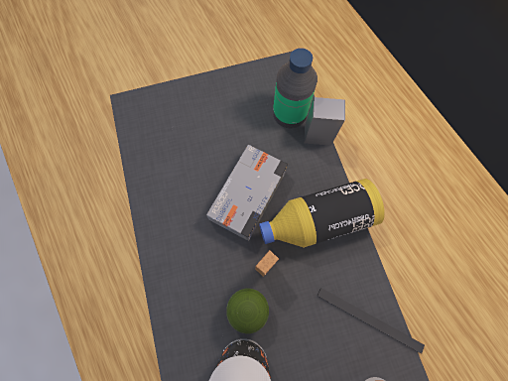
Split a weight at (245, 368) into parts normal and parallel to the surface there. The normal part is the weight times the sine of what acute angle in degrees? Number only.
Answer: 28
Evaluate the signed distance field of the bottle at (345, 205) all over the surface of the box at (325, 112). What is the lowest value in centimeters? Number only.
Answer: 8
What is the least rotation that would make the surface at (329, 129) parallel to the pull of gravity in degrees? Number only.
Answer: 0
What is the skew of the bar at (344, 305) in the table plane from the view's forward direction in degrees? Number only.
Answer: 62
